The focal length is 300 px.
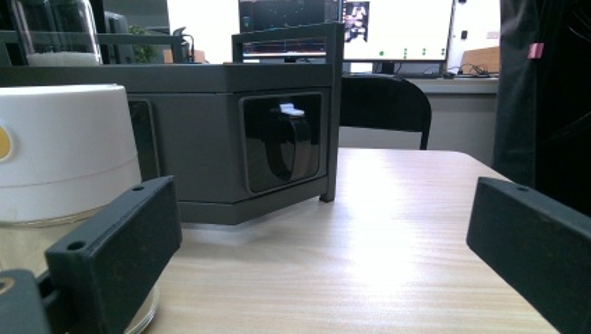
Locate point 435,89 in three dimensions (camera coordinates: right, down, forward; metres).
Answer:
(0.723, -0.401, 1.538)

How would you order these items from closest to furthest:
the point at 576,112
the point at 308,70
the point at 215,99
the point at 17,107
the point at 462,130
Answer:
the point at 17,107 < the point at 215,99 < the point at 308,70 < the point at 576,112 < the point at 462,130

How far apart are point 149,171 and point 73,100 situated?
0.131 metres

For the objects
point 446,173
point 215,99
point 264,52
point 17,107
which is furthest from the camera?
point 264,52

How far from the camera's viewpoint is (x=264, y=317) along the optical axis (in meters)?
0.150

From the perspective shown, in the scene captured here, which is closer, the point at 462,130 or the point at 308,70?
the point at 308,70

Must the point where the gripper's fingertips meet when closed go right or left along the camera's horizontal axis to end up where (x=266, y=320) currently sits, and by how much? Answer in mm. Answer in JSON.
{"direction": "left", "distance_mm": 22}

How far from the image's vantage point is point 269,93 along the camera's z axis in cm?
21.3

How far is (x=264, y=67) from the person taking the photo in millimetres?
205

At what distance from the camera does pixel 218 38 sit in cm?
307.1

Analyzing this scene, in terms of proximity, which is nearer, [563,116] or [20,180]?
[20,180]

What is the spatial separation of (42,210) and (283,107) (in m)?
0.156

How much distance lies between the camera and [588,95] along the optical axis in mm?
1104

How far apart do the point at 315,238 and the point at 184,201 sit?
0.102m

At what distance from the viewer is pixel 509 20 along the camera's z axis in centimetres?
120.4

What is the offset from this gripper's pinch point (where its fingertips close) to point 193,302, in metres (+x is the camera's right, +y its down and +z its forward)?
(-0.063, 0.063, 0.048)

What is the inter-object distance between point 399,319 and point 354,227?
0.100 m

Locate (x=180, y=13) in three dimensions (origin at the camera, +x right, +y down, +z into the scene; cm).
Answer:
(-117.8, -161.4, 312.9)

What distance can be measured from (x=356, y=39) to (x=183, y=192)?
70.80 inches

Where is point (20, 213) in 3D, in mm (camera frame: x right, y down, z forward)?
(-88, 15, 97)

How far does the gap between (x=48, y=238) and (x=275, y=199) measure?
15.6cm

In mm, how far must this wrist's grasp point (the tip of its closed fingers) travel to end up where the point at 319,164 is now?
152

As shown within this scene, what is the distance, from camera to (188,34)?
311.0 cm

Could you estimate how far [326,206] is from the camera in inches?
11.30

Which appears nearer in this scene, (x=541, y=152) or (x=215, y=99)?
(x=215, y=99)

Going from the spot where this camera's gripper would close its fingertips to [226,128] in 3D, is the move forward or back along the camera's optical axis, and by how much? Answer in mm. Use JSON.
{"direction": "forward", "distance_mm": 87}

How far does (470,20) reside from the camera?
10.961 feet
